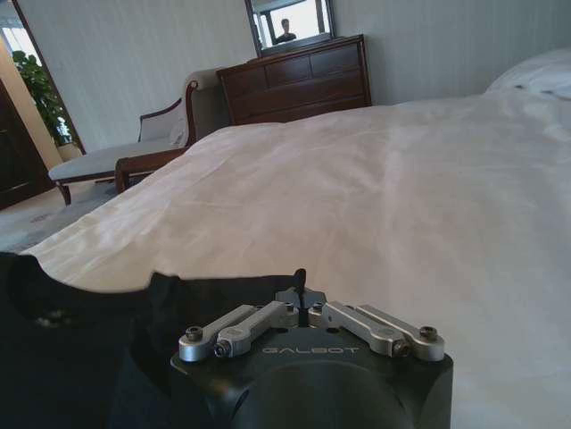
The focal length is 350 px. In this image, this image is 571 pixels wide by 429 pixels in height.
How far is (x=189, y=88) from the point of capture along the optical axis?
2601 mm

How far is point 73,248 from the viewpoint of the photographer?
587mm

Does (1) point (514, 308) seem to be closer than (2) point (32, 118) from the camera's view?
Yes

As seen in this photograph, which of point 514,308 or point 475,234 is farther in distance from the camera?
point 475,234

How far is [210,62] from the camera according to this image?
3190 millimetres

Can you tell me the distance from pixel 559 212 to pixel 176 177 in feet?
2.42

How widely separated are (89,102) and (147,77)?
80.9 cm

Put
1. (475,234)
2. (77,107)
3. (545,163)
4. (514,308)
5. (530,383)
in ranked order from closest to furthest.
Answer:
1. (530,383)
2. (514,308)
3. (475,234)
4. (545,163)
5. (77,107)

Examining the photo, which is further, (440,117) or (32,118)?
(32,118)

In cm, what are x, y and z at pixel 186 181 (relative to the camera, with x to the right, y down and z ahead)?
(-20.7, -8.0, 77.0)

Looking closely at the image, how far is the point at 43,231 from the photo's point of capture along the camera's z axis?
285.4 cm

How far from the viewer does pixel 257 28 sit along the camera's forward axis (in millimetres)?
2904

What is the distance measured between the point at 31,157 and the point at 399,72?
4.24 meters

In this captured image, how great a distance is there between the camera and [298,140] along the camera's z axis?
0.90m

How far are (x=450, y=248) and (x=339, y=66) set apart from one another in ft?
8.02

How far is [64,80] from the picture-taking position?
12.059 ft

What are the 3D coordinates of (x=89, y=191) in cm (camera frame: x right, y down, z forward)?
(-204.9, -28.3, 372.5)

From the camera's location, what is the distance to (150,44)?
3262 millimetres

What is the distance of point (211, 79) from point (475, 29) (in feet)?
6.68

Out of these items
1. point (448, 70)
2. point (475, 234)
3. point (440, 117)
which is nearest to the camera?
point (475, 234)

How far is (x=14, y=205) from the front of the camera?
3938 millimetres

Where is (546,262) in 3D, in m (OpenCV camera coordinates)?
(0.234, 0.039, 0.303)

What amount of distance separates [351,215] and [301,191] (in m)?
0.14
